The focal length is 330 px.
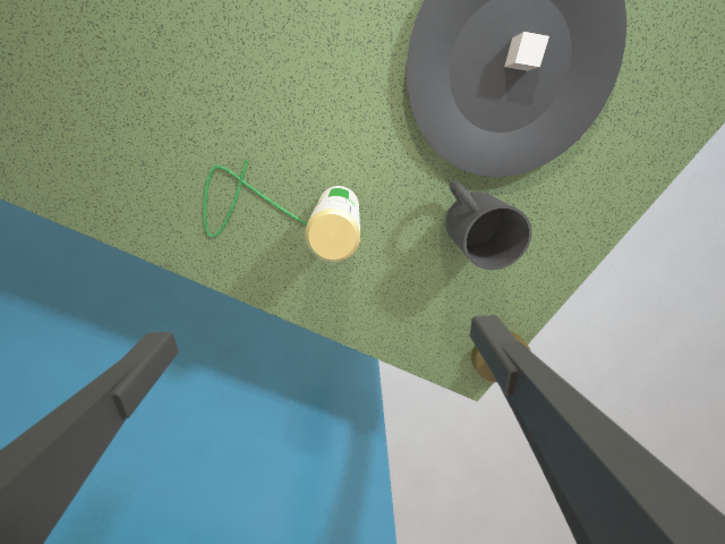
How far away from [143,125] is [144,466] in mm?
516

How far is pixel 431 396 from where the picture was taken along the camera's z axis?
1412 mm

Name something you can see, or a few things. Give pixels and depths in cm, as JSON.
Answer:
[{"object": "mug", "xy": [489, 231], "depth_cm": 44.8}, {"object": "plate", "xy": [503, 101], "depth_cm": 38.4}, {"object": "block", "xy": [526, 51], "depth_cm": 34.1}, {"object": "can", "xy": [334, 224], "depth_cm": 30.7}]

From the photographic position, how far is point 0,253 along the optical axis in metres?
0.73

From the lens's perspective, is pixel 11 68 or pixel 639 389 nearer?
pixel 11 68

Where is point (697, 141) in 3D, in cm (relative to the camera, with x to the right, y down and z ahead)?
(41.7, -16.3, 41.0)

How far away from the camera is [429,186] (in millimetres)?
426

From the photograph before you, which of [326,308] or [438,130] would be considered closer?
[438,130]

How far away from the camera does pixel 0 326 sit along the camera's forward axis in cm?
60.3

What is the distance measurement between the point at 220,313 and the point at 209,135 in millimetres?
635

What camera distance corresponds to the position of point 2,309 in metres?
0.63

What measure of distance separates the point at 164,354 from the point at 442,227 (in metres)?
0.39

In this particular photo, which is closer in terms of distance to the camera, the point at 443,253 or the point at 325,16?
the point at 325,16

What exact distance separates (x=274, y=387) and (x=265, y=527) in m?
0.30

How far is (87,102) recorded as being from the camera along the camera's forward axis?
1.246ft

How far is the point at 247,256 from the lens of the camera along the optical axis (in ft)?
1.51

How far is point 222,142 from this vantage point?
40.0 centimetres

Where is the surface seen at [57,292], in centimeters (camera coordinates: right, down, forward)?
(-66.9, 4.6, 72.1)
